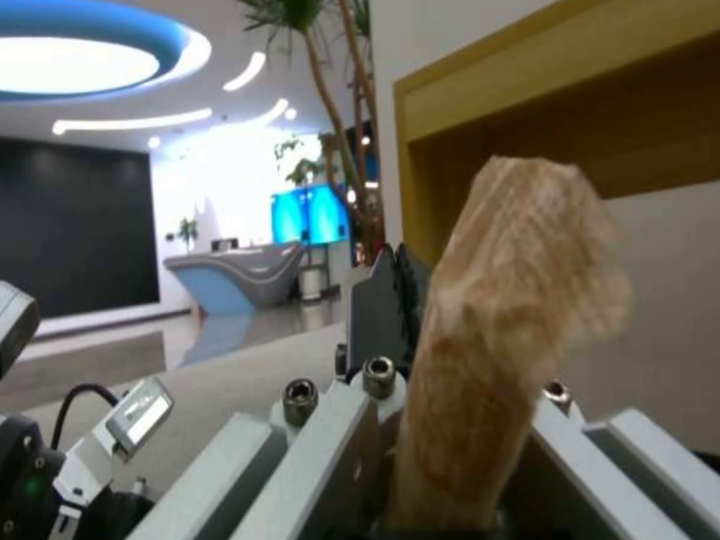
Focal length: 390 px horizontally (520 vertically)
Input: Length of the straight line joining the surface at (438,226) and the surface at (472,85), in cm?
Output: 22.3cm
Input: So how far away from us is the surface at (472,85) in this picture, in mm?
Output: 695mm
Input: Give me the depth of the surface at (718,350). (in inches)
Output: 36.5in
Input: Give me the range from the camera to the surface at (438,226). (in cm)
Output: 82.6cm
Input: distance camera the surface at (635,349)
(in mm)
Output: 1045mm
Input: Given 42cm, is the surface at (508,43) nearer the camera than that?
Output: no
